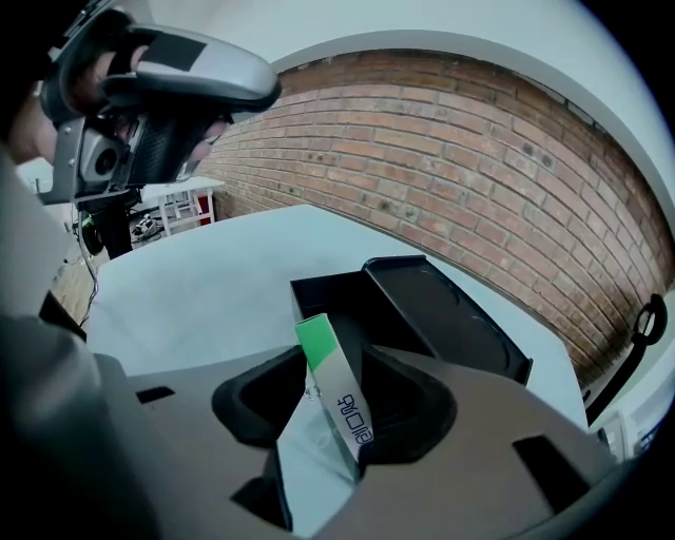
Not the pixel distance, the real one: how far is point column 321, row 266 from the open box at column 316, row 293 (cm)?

12.7

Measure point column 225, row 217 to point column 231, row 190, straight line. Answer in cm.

38.6

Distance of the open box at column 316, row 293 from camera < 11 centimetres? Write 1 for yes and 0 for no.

0

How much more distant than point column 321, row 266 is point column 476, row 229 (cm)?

7.0

